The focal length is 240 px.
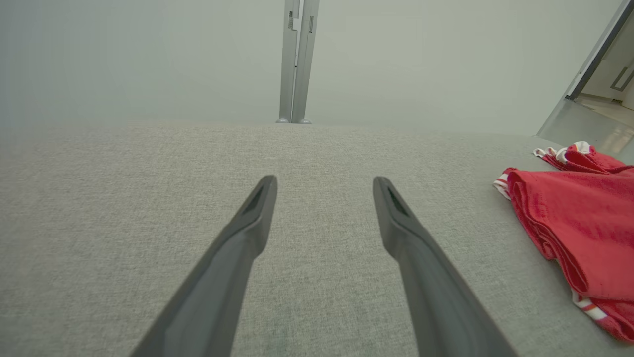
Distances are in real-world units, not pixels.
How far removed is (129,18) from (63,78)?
0.715ft

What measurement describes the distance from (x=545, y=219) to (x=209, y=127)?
0.404 m

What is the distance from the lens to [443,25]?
24.44 inches

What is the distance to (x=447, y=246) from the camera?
20.8cm

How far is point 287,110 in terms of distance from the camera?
679 mm

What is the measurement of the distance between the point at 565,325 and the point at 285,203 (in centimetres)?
23.9

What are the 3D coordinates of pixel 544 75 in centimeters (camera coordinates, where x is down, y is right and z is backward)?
(-32.1, 76.3, -77.4)

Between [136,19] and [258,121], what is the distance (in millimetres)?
339

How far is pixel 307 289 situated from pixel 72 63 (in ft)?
2.340

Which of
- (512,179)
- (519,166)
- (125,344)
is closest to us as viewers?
(125,344)

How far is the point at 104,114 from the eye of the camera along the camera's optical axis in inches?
22.79

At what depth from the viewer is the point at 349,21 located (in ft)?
1.887

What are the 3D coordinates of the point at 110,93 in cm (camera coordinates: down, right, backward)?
(-18.5, -49.5, -55.8)

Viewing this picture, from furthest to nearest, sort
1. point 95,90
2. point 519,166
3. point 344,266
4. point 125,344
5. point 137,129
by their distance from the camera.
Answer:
point 95,90 > point 519,166 > point 137,129 > point 344,266 > point 125,344

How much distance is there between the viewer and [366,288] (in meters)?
0.168

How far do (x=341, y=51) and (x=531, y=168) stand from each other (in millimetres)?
476

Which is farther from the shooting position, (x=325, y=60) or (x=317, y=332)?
(x=325, y=60)

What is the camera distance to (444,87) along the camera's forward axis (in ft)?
2.395

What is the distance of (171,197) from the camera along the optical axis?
209 mm

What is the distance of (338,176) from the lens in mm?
266

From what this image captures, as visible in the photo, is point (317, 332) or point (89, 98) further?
point (89, 98)

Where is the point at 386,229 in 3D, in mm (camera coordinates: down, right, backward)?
(21, 25, -85)

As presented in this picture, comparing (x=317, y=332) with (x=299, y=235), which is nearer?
(x=317, y=332)
